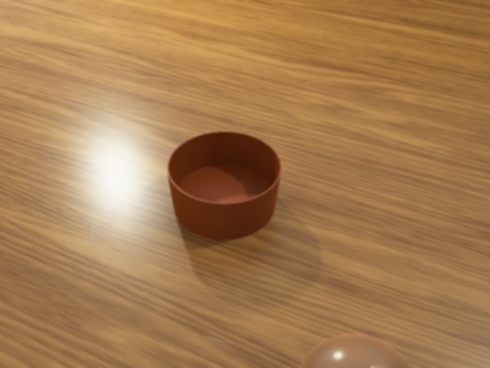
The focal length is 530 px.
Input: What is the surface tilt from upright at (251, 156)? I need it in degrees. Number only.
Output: 4
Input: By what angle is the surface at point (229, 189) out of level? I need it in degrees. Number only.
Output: 0
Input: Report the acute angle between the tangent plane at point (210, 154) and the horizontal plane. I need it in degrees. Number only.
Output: 86
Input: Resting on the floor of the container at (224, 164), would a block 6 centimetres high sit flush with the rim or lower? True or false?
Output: False
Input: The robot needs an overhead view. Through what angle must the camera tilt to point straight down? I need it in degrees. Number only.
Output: 49
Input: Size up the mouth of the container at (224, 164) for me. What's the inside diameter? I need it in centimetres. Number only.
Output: 9
